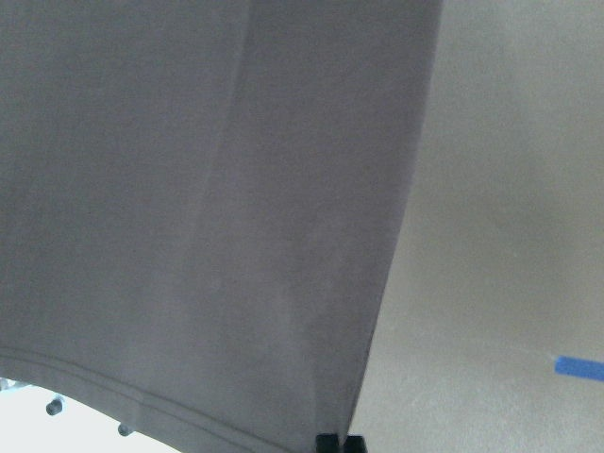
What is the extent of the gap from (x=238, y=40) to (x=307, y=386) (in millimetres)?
204

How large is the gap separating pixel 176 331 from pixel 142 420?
4.3cm

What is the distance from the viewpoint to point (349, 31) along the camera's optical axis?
246mm

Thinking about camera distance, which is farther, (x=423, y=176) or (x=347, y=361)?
(x=423, y=176)

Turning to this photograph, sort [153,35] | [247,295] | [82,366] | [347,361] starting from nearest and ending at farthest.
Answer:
[347,361], [247,295], [82,366], [153,35]

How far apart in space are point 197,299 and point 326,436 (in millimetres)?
98

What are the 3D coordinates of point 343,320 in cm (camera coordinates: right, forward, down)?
(1.8, 19.3, 4.2)

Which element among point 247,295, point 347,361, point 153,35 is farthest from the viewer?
point 153,35

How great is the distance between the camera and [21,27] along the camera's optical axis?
1.007 feet

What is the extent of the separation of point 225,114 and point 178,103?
0.036m

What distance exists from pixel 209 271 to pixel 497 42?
0.633ft

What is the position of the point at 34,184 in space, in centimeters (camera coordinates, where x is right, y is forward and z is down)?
(-17.8, 28.9, -2.7)

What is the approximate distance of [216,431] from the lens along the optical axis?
0.620 ft

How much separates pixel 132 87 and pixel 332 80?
0.443ft

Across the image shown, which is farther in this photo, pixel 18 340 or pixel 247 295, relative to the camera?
pixel 18 340

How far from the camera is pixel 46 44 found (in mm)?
302

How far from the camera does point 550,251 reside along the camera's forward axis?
231 mm

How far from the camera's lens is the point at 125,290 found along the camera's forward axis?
0.797 feet

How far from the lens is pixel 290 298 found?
0.670 ft

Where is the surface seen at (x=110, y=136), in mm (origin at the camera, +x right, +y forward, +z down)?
(-125, 284, -58)

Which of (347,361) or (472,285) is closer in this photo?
(347,361)

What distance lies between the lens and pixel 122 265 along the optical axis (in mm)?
249

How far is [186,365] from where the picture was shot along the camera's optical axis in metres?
0.209
